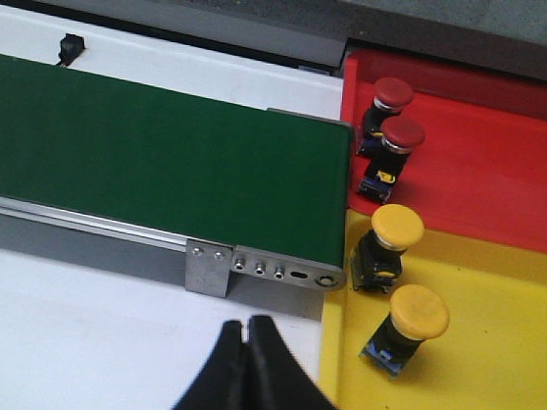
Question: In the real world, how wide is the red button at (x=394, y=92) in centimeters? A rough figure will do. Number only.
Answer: 3

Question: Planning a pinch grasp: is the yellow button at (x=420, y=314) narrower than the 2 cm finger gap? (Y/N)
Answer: N

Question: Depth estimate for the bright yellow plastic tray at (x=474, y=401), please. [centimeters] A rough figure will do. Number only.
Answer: 35

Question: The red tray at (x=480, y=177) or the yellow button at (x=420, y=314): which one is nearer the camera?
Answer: yellow button

